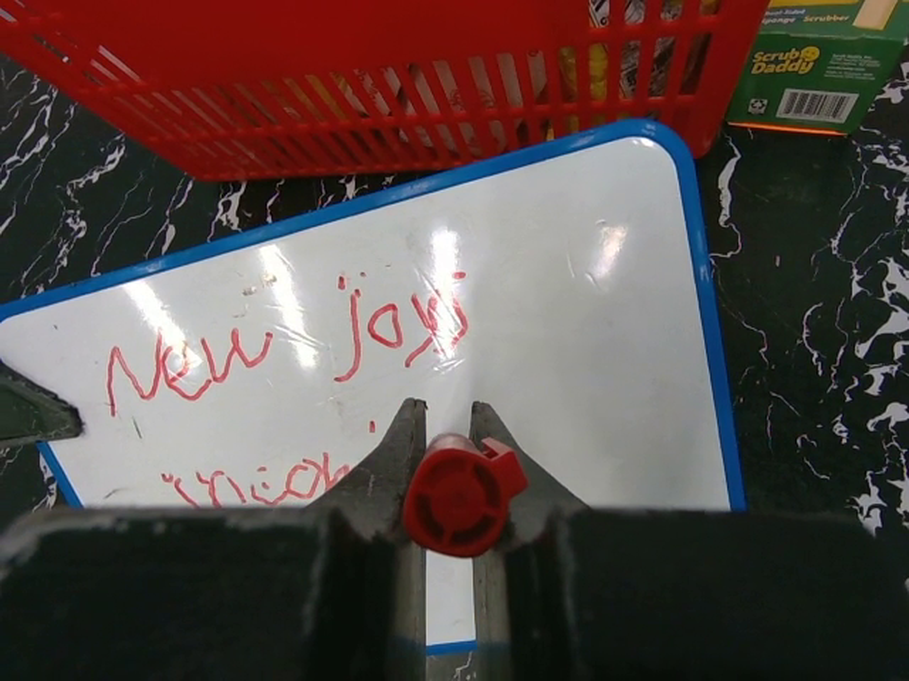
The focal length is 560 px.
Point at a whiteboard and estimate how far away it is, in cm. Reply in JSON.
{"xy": [531, 283], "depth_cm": 20.3}
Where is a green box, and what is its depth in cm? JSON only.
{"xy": [821, 60], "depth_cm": 28.2}
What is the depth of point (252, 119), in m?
0.35
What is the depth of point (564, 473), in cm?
22.4
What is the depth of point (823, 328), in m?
0.29
